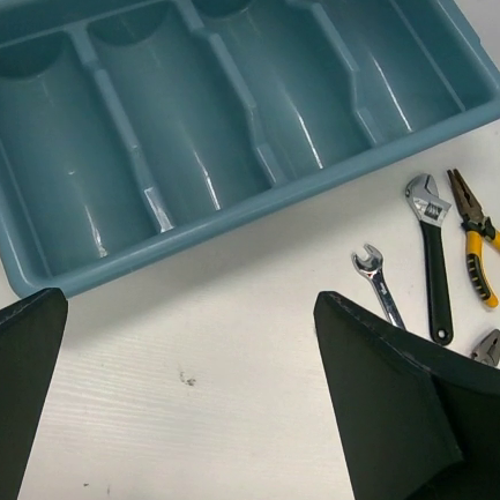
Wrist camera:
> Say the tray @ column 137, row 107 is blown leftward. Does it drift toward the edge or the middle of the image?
the edge
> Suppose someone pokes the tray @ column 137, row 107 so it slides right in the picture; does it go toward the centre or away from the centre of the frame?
toward the centre
